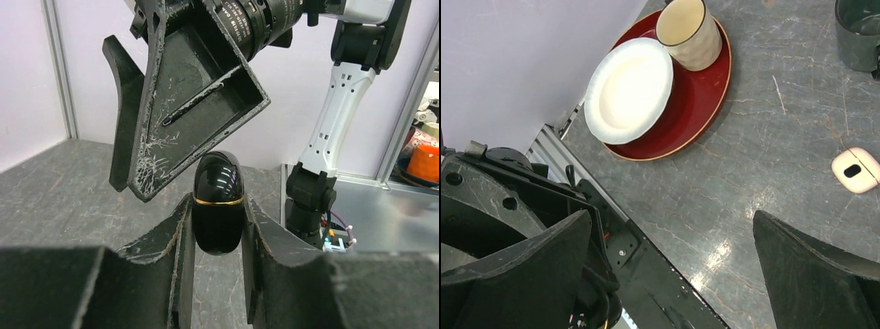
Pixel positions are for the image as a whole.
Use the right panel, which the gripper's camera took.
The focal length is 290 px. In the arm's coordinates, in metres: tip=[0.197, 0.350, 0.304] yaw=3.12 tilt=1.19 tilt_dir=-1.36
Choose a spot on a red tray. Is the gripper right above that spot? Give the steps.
Red tray: pixel (694, 99)
Going straight down, the gripper lands at: (777, 239)
Error right in the picture ≈ -0.113 m
Error up in the picture ≈ 0.241 m
Picture right, in the arm's axes = (cos(yaw), sin(yaw)) = (cos(3.12), sin(3.12)) = (-1.000, 0.022)
Picture up, in the arm's axes = (-sin(yaw), cos(yaw)) = (-0.022, -1.000)
Move = error right × picture right + error up × picture up = -0.113 × (-1.000, 0.022) + 0.241 × (-0.022, -1.000) = (0.108, -0.243) m
Target = tip + move = (0.197, 0.350) + (0.108, -0.243) = (0.305, 0.107) m
Length of the move = √(0.108² + (-0.243)²) = 0.266 m
Lined up (within 0.02 m)? 0.266 ≥ 0.02, so no
